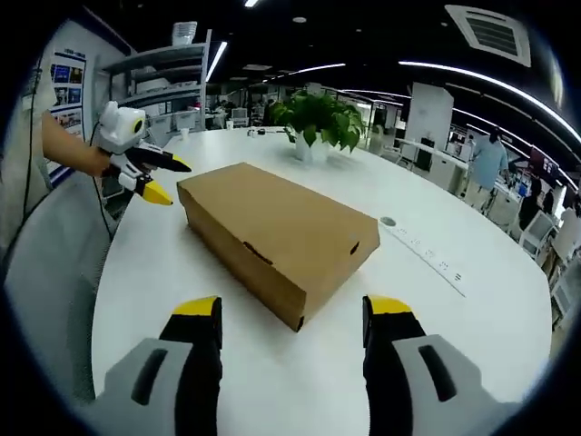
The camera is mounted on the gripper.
The segment joining the potted green plant at 318,123 and the closed brown cardboard shoe box at 273,234 has a length of 55 cm.
Comparing how far the potted green plant at 318,123 and the closed brown cardboard shoe box at 273,234 are from the camera, the nearer is the closed brown cardboard shoe box.
The distance between the lens and the spot at pixel 366,90 is 490 cm.
Measured from the camera, the spot at pixel 245,369 is 14 cm away.
